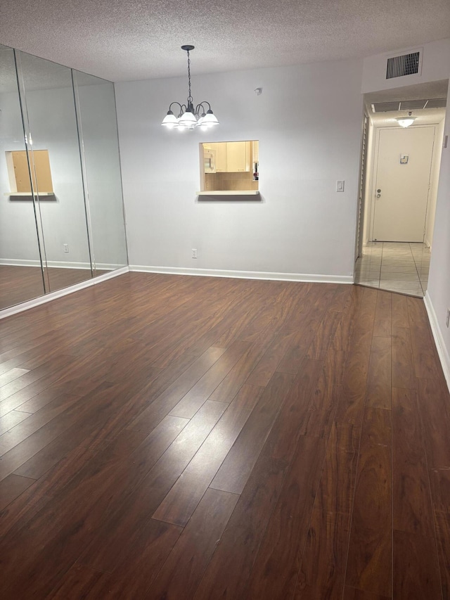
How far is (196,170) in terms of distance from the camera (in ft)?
19.7

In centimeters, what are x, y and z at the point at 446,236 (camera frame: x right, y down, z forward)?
(182, -52, 360)

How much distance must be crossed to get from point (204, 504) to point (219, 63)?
4.88 m

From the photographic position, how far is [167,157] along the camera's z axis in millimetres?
6098

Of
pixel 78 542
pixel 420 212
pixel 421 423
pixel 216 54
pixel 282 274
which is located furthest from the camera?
pixel 420 212

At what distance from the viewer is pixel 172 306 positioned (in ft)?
15.8

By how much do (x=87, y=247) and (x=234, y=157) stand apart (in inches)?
128

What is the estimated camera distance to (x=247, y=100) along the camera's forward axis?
558 cm

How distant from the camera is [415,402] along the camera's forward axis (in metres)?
2.66

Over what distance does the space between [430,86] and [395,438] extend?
13.3ft

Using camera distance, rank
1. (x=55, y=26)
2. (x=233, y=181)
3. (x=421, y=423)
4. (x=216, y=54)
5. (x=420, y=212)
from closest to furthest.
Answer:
(x=421, y=423) < (x=55, y=26) < (x=216, y=54) < (x=233, y=181) < (x=420, y=212)

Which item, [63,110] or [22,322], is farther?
[63,110]

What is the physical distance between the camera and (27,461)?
2.15 metres

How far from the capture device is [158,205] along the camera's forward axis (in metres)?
6.32

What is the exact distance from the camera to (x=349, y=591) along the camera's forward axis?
1436 millimetres

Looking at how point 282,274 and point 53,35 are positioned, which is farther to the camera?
point 282,274

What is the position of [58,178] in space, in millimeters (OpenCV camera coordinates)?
(-1959, -1427, 5145)

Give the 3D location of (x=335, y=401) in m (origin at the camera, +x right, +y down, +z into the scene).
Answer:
(0.68, 0.62, 2.69)

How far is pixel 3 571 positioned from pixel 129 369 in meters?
1.73

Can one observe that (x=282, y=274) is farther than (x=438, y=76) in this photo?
Yes

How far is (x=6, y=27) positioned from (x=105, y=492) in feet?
12.8

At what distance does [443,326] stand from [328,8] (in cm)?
266

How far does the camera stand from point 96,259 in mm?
5992
